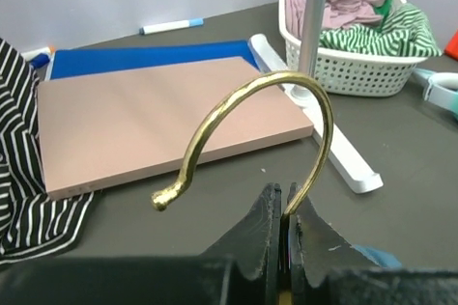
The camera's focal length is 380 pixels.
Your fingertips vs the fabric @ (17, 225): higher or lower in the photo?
Higher
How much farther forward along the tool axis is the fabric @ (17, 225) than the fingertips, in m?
Roughly 0.079 m
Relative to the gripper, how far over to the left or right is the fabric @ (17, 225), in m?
0.245 m to the left
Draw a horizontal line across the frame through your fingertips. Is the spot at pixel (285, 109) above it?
Yes
